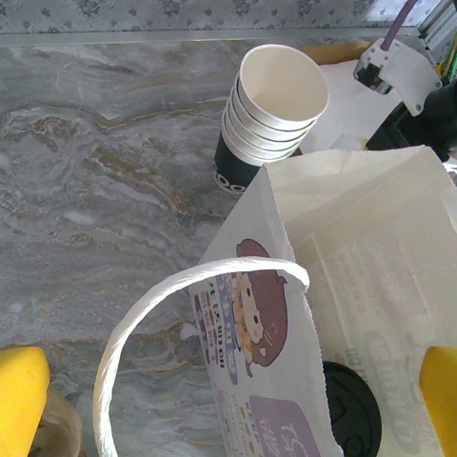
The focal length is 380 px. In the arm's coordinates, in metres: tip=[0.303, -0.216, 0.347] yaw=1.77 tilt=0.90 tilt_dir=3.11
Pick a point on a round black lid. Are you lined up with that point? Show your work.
Round black lid: at (352, 408)
Going straight down, the gripper lands at: (147, 388)
Offset right in the image ≈ 0.152 m
Offset up in the image ≈ -0.016 m
Image right, in the arm's axes = (cos(yaw), sin(yaw)) = (cos(1.77), sin(1.77)) = (-0.198, 0.980)
Image up, in the arm's axes = (-sin(yaw), cos(yaw)) = (-0.980, -0.198)
Move = offset right × image right + offset up × image up = 0.152 × (-0.198, 0.980) + (-0.016) × (-0.980, -0.198) = (-0.014, 0.152) m
New position = tip + move = (0.303, -0.216) + (-0.014, 0.152) = (0.289, -0.064) m
Length of the move = √((-0.014)² + 0.152²) = 0.153 m
Lined up (within 0.02 m)? 0.153 ≥ 0.02, so no
